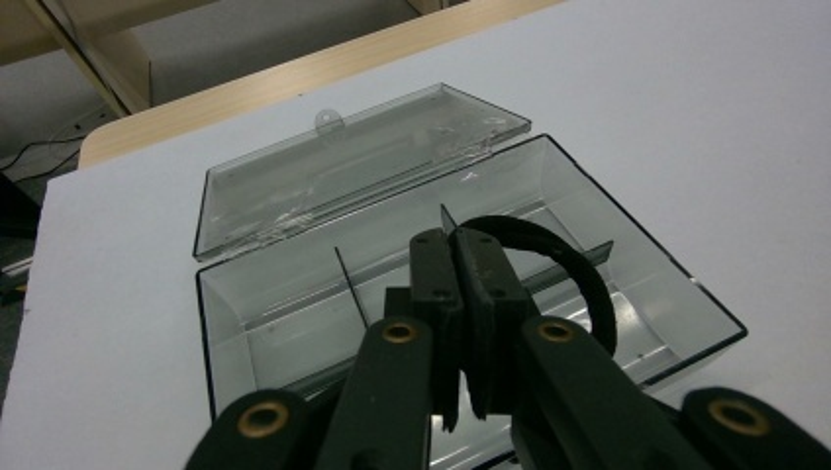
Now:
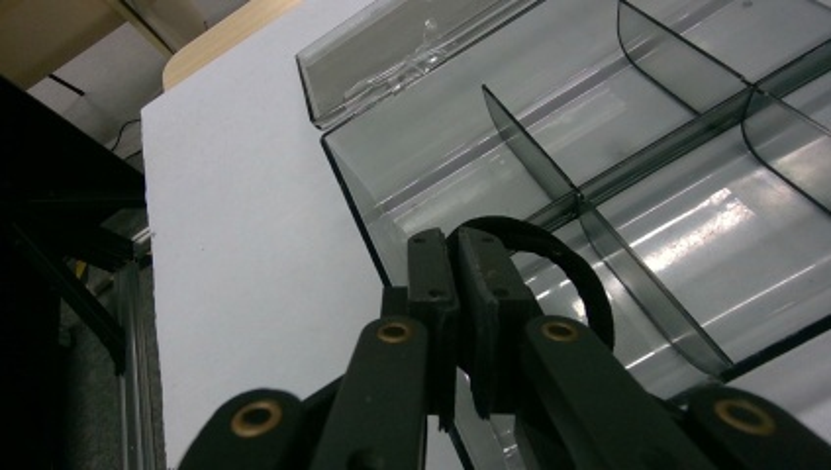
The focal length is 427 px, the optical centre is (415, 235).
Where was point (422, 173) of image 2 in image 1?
[282, 302]
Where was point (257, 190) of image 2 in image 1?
[143, 287]
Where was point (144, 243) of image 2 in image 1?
[14, 278]
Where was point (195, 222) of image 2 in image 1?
[74, 306]
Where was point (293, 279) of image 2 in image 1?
[153, 376]
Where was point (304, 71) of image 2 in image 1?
[209, 187]
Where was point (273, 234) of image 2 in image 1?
[147, 331]
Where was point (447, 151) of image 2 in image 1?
[306, 288]
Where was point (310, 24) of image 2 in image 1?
[229, 142]
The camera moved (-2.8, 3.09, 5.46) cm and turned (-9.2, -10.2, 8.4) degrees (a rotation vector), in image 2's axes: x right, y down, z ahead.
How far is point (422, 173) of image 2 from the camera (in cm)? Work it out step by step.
Match in image 1: (282, 302)
Lens distortion: small
Corrected for the turn = (282, 302) rotated by (9.2, 10.2, -8.4) degrees = (369, 244)
Parallax in y = 244 - 173 = 71 px
Pixels from centre = 244 - 235 = 9 px
Depth = (focal length * move down - pixels from centre * move ahead) / parallax = (427 * 3.09 - 9 * 5.46) / 71 = (1319.43 - 49.14) / 71 = 1270.29 / 71 = 17.9 cm
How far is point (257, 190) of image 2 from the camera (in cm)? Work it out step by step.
Match in image 1: (143, 287)
Lens distortion: small
Corrected for the turn = (143, 287) rotated by (9.2, 10.2, -8.4) degrees = (247, 247)
Parallax in y = 247 - 190 = 57 px
Pixels from centre = 247 - 235 = 12 px
Depth = (focal length * move down - pixels from centre * move ahead) / parallax = (427 * 3.09 - 12 * 5.46) / 57 = (1319.43 - 65.52) / 57 = 1253.91 / 57 = 22.0 cm
